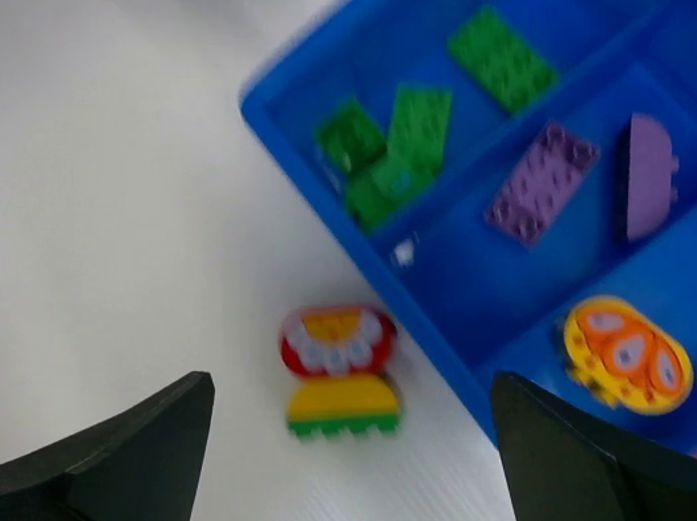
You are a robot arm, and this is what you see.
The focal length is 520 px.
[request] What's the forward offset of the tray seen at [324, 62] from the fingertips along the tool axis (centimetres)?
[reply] 18 centimetres
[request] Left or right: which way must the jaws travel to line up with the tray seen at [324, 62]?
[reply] left
